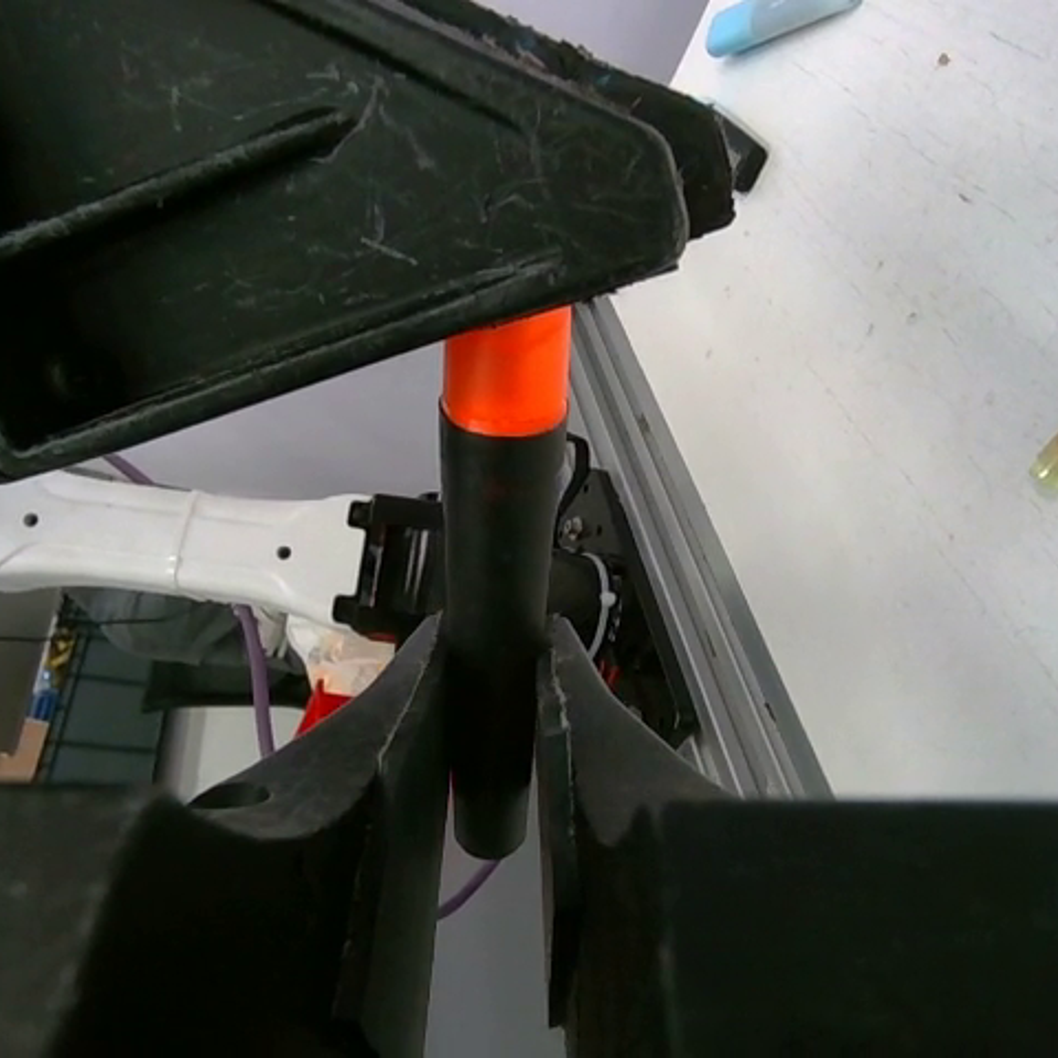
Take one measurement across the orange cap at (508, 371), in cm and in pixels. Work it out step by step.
Real span ≈ 1.4 cm
Endpoints: (446, 371), (567, 371)
Span in pixels = 567 - 446 = 121 px
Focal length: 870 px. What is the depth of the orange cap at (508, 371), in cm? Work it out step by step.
Depth = focal length × real span / span in pixels = 870 × 1.4 / 121 = 10.1 cm
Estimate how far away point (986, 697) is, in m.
0.264
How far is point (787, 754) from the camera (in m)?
0.344
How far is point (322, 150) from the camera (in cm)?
8.7
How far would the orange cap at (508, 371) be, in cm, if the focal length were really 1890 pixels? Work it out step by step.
Depth = focal length × real span / span in pixels = 1890 × 1.4 / 121 = 21.9 cm
